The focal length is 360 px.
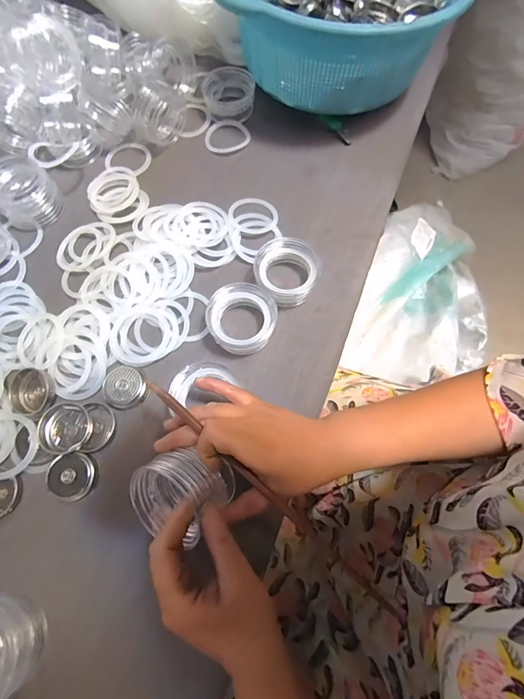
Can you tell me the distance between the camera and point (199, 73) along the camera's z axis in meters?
0.51

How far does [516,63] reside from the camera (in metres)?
1.06

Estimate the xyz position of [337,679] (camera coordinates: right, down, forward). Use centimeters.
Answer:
(7.5, 32.8, 36.5)

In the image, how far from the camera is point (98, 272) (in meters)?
0.39

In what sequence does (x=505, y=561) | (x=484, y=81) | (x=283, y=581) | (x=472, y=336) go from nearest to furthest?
(x=505, y=561)
(x=283, y=581)
(x=472, y=336)
(x=484, y=81)

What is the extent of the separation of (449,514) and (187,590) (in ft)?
0.65

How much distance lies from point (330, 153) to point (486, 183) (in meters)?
1.16

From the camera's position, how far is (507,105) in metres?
1.17

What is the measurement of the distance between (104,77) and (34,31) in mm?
97

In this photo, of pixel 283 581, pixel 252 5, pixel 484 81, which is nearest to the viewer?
pixel 252 5

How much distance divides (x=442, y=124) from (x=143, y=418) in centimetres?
144.4

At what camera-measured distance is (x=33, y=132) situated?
1.442 ft

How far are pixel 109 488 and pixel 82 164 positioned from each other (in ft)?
1.33

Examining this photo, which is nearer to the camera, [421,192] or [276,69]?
[276,69]

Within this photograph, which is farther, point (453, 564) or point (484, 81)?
point (484, 81)

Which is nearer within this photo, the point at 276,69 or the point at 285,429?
the point at 285,429

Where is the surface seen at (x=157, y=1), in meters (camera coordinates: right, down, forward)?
(-0.141, -0.465, 0.476)

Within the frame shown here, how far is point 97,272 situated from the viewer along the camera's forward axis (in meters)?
0.39

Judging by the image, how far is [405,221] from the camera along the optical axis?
78.9 centimetres

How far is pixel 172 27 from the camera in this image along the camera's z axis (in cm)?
49.3

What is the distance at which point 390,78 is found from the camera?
42.2 centimetres

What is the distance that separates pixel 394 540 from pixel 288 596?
0.17 m

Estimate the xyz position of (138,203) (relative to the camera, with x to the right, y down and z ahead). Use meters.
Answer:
(-0.151, -0.178, 0.434)
